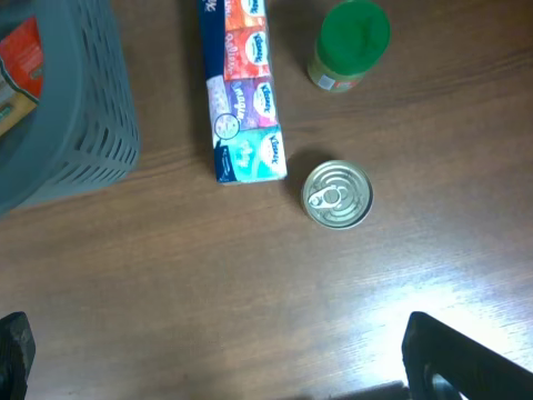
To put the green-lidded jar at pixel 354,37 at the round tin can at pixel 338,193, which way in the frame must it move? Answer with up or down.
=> down
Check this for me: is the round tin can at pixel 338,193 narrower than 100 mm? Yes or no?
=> yes
